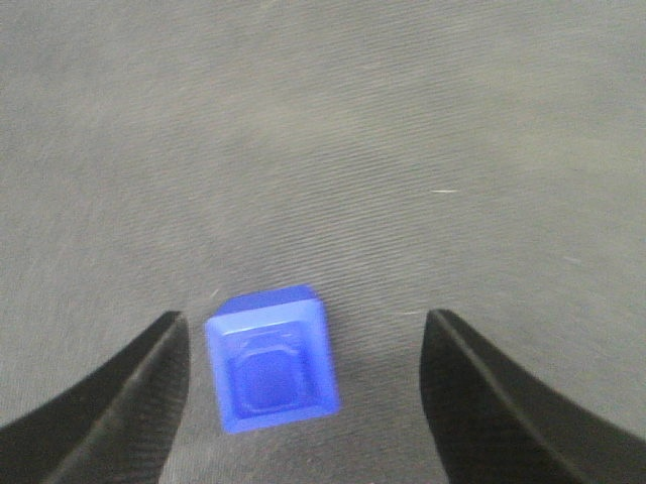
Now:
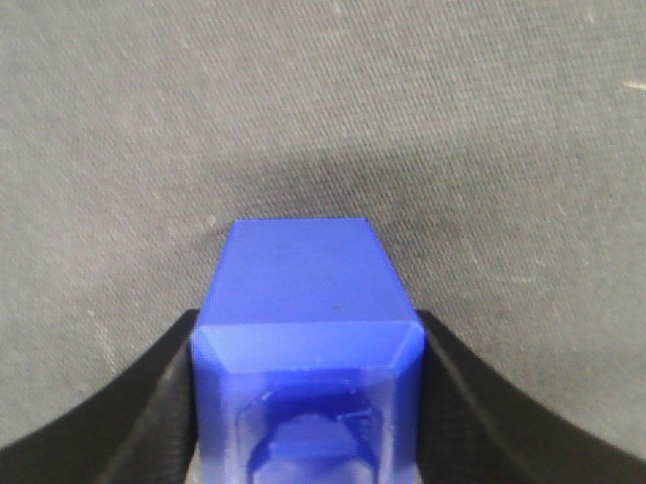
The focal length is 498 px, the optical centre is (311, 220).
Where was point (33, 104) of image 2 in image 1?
[110, 232]
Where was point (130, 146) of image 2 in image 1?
[165, 252]
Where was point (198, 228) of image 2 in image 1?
[205, 300]
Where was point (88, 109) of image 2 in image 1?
[141, 233]
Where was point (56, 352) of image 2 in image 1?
hidden
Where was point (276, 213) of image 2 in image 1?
[255, 287]
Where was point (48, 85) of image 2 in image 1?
[119, 221]
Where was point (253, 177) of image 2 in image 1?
[240, 265]
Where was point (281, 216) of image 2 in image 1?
[258, 289]
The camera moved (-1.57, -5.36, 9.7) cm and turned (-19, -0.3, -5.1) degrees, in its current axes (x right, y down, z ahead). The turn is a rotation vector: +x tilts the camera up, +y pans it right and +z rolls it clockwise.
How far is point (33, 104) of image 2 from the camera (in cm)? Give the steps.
Same point in image 1: (110, 232)
Lens distortion: small
Corrected for the turn = (110, 232) rotated by (19, 0.3, 5.1) degrees = (109, 43)
Disparity in x = 109 - 33 = 76 px
Pixels from centre = 109 - 311 = -202 px
Depth = (focal length × move right - pixels from centre × move ahead) / disparity = (498 × (-1.57) - (-202) × 9.7) / 76 = (-781.86 - (-1959.4)) / 76 = 1177.54 / 76 = 15.5 cm
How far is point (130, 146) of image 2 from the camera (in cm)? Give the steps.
Same point in image 1: (165, 252)
Lens distortion: small
Corrected for the turn = (165, 252) rotated by (19, 0.3, 5.1) degrees = (167, 70)
Disparity in y = 70 - 146 = -76 px
Pixels from centre = 70 - 220 = -150 px
Depth = (focal length × move down - pixels from centre × move ahead) / disparity = (498 × (-5.36) - (-150) × 9.7) / (-76) = (-2669.28 - (-1455)) / (-76) = -1214.28 / (-76) = 16.0 cm
